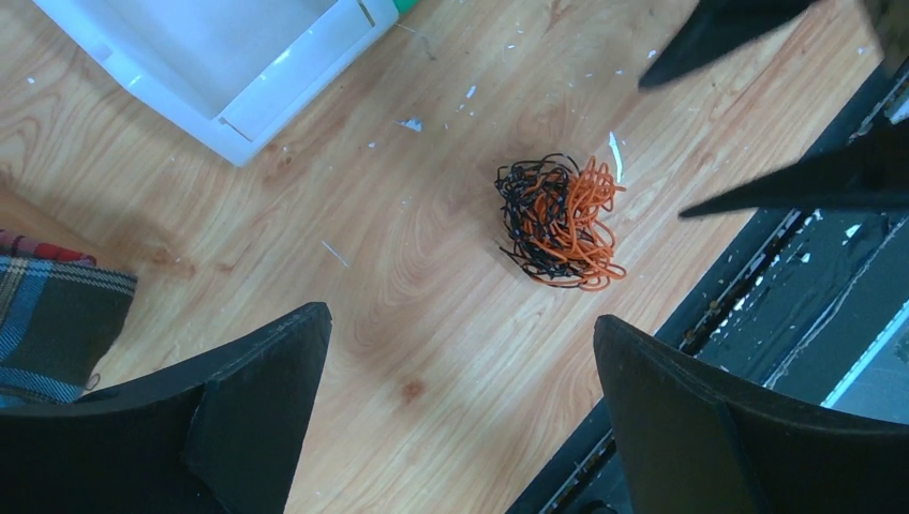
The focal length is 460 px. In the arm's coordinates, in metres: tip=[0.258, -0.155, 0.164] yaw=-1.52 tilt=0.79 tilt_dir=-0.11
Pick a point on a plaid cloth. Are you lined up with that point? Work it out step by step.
Plaid cloth: at (64, 299)
Spot straight below the gripper: (427, 266)
Error right in the picture ~ -0.162 m
Error up in the picture ~ -0.005 m
Picture right, in the arm's axes = (cos(yaw), sin(yaw)) = (cos(-1.52), sin(-1.52)) = (0.051, -0.999)
Picture up, in the arm's axes = (-sin(yaw), cos(yaw)) = (0.999, 0.051)
Move = error right * picture right + error up * picture up = -0.162 * (0.051, -0.999) + (-0.005) * (0.999, 0.051) = (-0.013, 0.162) m
New position = tip + move = (0.258, -0.155) + (-0.013, 0.162) = (0.245, 0.007) m
Length of the move = sqrt((-0.013)**2 + 0.162**2) = 0.163 m
Lined up (within 0.02 m)? 0.163 >= 0.02, so no
